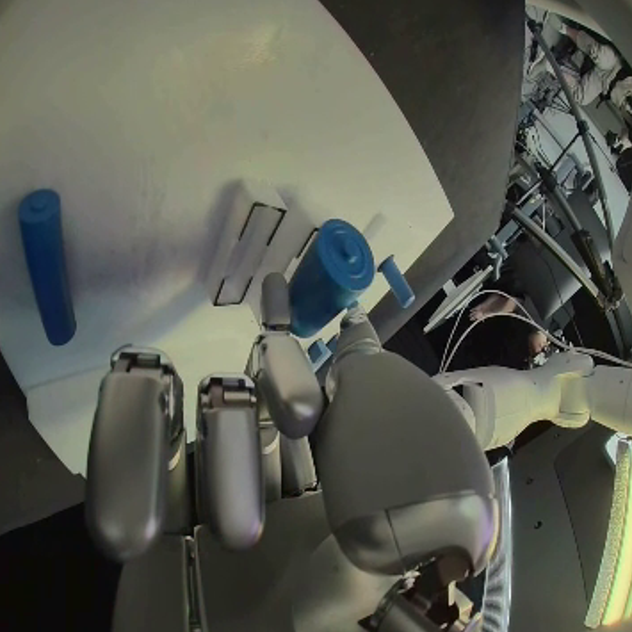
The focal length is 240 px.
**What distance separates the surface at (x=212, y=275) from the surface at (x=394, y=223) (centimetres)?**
16.3

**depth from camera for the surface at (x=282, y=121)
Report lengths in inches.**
3.6

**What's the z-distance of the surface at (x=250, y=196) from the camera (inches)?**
3.8

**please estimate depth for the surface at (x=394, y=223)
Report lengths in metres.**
0.211

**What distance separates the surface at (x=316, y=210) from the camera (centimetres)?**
13.8

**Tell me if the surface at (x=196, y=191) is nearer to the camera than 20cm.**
Yep.

